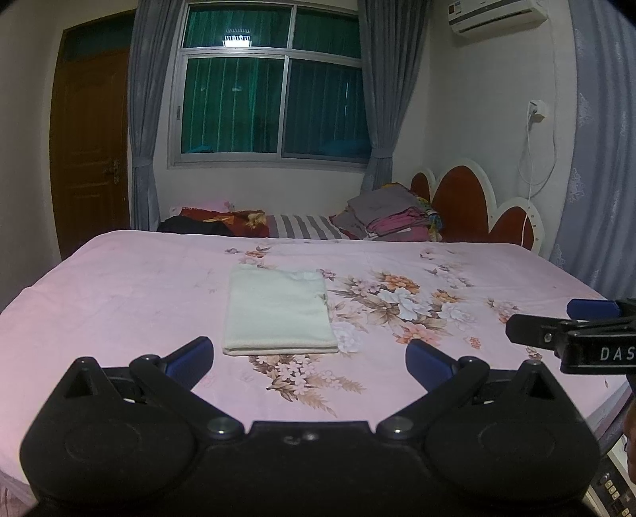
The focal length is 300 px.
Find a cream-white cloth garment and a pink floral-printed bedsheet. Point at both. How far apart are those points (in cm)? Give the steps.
Cream-white cloth garment: pixel (278, 310), depth ≈ 46.7 cm
Pink floral-printed bedsheet: pixel (119, 286), depth ≈ 54.2 cm
Gap across the image ≈ 36.4 cm
Depth gap = 54.2 - 46.7 = 7.5 cm
Distance = sqrt(gap across the image^2 + depth gap^2) = sqrt(36.4^2 + 7.5^2) = 37.2 cm
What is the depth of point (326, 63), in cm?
195.9
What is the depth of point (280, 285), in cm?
52.6
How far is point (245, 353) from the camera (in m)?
0.404
